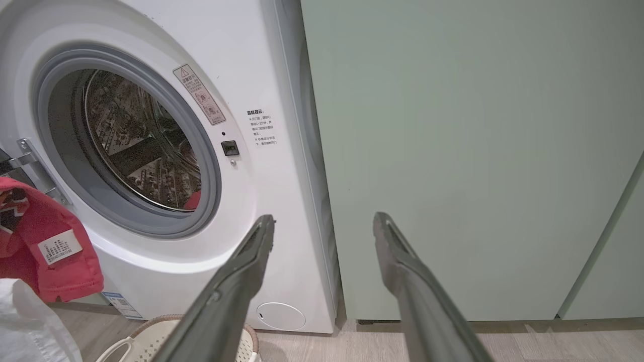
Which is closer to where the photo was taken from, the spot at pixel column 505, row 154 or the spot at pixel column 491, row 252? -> spot at pixel column 505, row 154
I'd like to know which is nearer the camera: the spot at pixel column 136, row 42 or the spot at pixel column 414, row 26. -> spot at pixel column 414, row 26
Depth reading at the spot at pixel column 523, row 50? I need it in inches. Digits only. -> 9.9
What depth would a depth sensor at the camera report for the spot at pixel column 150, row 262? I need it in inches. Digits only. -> 20.5
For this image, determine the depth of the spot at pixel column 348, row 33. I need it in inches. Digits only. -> 10.3
